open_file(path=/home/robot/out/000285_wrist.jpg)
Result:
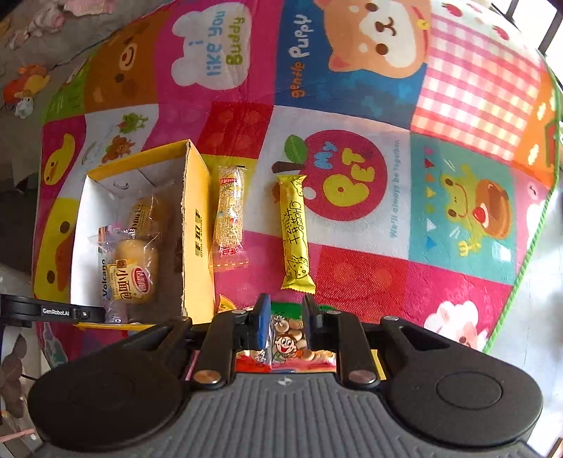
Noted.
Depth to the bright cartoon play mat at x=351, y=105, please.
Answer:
The bright cartoon play mat at x=351, y=105 sits about 32.8 centimetres away.
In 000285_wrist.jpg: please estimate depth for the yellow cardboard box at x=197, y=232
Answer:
About 25.5 centimetres from the camera.
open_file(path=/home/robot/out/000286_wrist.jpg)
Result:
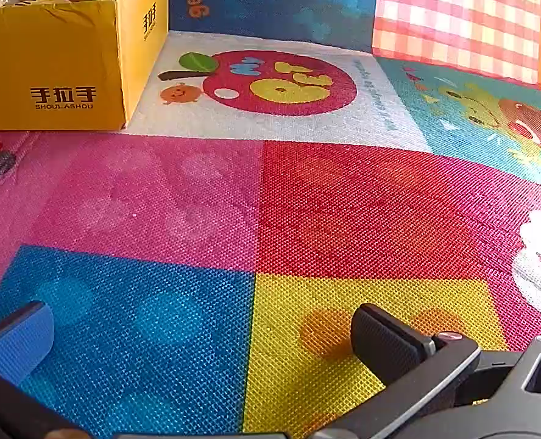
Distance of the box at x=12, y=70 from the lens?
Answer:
Its depth is about 21.7 centimetres.
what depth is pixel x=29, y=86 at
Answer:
I'd say 22.5 centimetres.
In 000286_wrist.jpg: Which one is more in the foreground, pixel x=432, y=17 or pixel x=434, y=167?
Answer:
Pixel x=434, y=167, I think.
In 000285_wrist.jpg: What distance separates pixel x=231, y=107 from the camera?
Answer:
36.0 centimetres from the camera.
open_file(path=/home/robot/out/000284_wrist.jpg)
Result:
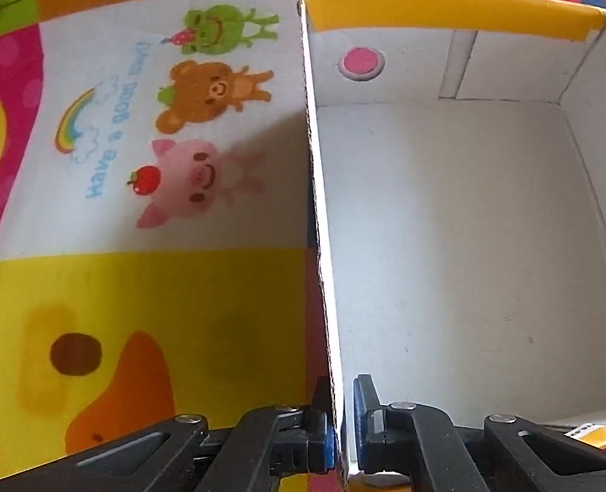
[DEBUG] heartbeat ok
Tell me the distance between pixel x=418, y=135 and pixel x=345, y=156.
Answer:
Straight line: 4.0 centimetres.
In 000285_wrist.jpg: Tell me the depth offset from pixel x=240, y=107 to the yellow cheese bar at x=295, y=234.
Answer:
Looks like -8.0 centimetres.
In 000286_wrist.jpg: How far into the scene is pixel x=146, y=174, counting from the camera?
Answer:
Estimated at 22.3 centimetres.
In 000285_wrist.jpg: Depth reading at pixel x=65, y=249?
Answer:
Around 31.6 centimetres.
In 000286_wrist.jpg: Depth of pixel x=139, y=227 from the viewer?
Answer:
The depth is 19.2 centimetres.
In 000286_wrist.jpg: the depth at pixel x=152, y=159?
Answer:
Depth: 23.4 centimetres.
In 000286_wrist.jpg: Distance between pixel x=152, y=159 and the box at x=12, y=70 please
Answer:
Roughly 9.8 centimetres.
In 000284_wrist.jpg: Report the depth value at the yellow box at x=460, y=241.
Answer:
The yellow box at x=460, y=241 sits about 20.0 centimetres away.
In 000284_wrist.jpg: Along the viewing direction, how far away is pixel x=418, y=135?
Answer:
Depth: 22.0 centimetres.
